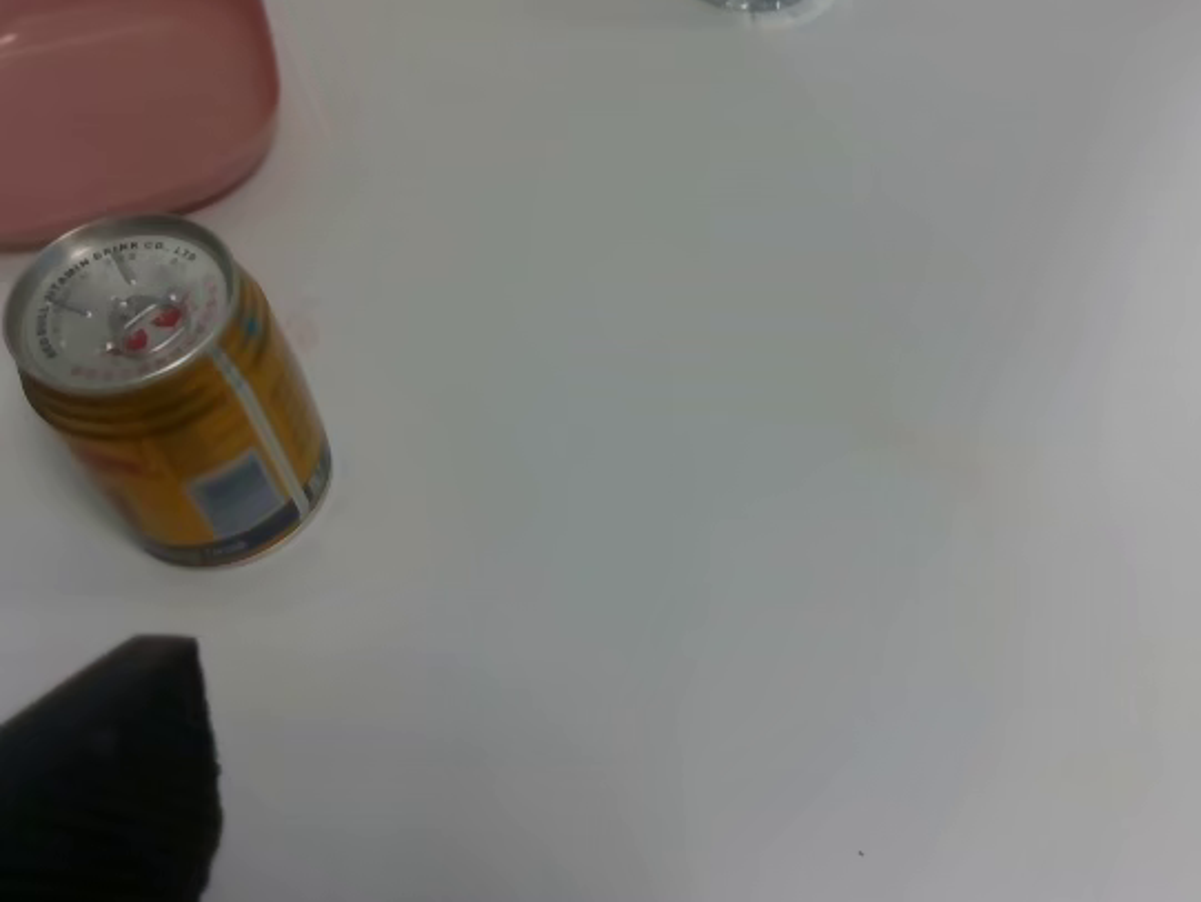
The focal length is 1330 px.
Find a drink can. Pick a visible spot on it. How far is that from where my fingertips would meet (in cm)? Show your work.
Where the fingertips would meet: pixel (757, 740), depth ~ 12.0 cm
Drink can: pixel (165, 401), depth ~ 33.6 cm
Forward = object depth - fingertip depth = 33.6 - 12.0 = 21.6 cm
Right of the fingertips ~ -13.9 cm
Down from the fingertips ~ -3.0 cm
Distance = sqrt(forward**2 + right**2 + down**2) = sqrt(21.6**2 + (-13.9)**2 + (-3.0)**2) = 25.9 cm
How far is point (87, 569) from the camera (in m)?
0.398
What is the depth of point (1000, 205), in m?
0.483
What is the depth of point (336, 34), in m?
0.546
